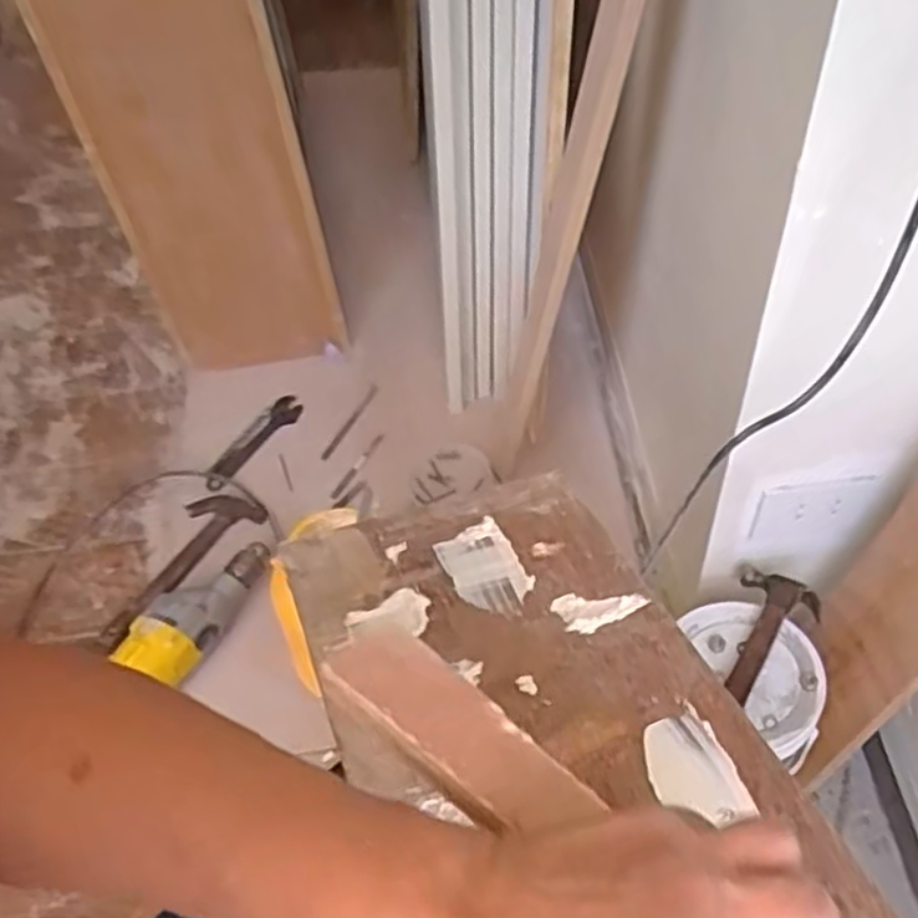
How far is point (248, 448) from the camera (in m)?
1.329
